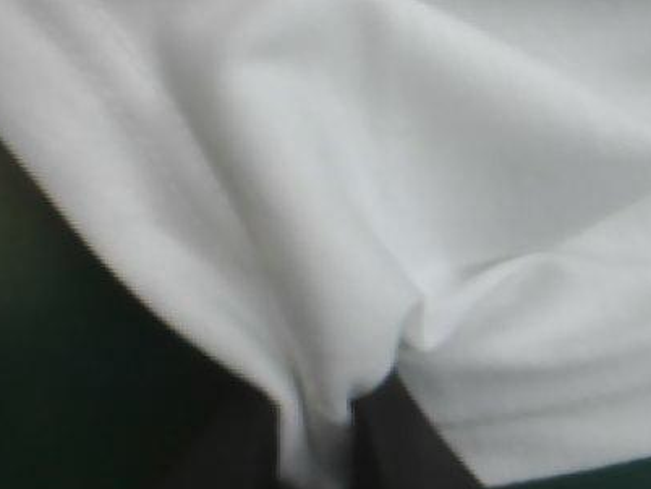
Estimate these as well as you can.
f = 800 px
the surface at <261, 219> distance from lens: 4.4 in
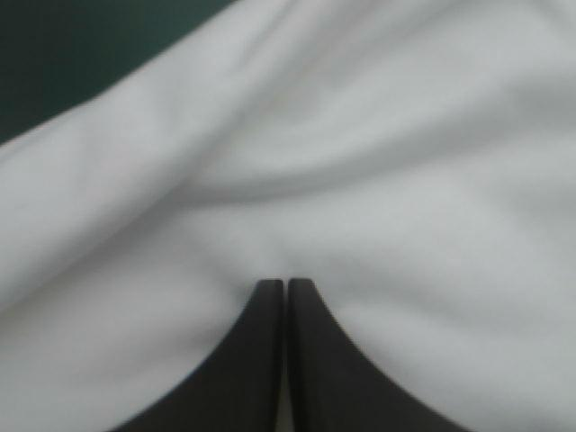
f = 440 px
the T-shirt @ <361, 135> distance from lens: 5.1 in
